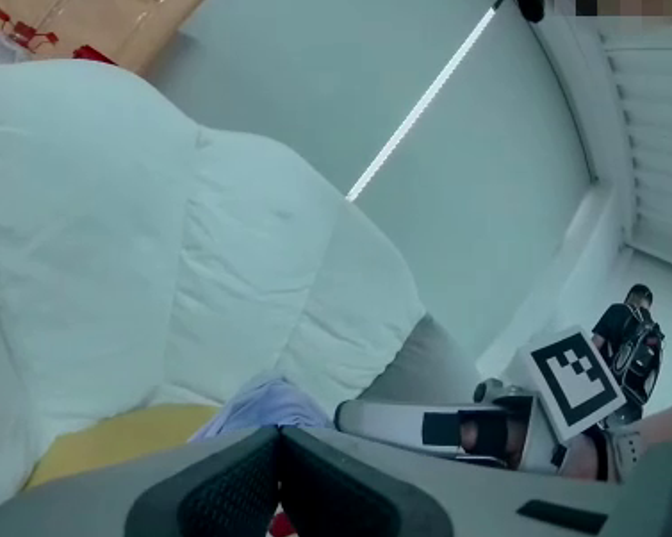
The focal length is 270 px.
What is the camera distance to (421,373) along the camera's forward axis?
1.406ft

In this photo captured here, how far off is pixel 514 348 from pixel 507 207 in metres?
1.15

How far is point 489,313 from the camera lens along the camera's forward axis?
2.06 meters

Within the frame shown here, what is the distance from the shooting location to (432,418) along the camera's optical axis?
0.16 meters

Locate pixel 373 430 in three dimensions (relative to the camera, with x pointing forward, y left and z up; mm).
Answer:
(165, -29, -108)

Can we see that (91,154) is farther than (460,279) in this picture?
No

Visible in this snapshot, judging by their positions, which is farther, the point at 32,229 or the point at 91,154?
the point at 91,154

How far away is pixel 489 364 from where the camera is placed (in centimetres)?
215.6

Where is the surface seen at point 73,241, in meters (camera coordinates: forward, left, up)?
(0.143, 0.192, 0.026)

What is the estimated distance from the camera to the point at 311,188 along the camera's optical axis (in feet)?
1.36

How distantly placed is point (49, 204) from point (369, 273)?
411mm

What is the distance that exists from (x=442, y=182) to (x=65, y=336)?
1664 mm

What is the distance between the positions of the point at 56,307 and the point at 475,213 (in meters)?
1.91

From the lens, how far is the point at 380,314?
42.4cm

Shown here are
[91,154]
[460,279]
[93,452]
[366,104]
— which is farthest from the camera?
[460,279]

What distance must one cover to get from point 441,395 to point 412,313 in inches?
5.93

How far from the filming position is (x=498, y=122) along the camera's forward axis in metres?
1.53

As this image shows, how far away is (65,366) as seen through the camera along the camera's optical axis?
0.13m

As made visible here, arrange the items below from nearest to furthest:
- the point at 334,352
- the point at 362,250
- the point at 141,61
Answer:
the point at 334,352
the point at 362,250
the point at 141,61

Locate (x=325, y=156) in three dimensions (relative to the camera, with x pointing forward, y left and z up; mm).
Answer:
(1197, 37, 509)

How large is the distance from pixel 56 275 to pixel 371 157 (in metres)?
1.33

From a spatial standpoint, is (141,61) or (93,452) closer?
(93,452)

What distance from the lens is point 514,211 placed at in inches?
71.51
